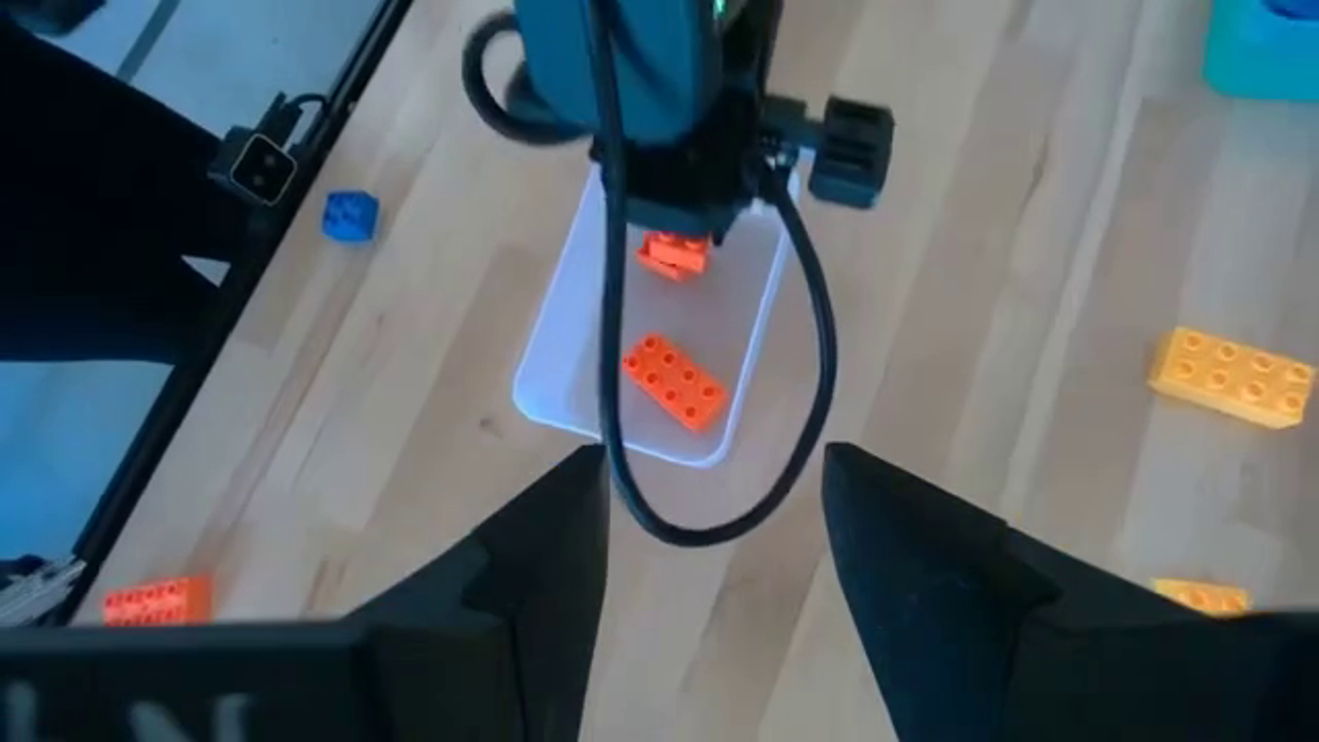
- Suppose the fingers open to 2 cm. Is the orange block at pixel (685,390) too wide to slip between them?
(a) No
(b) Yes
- b
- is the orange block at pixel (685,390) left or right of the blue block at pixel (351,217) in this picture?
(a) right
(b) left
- a
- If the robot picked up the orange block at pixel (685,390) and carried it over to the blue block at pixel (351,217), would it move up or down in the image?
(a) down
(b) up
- b
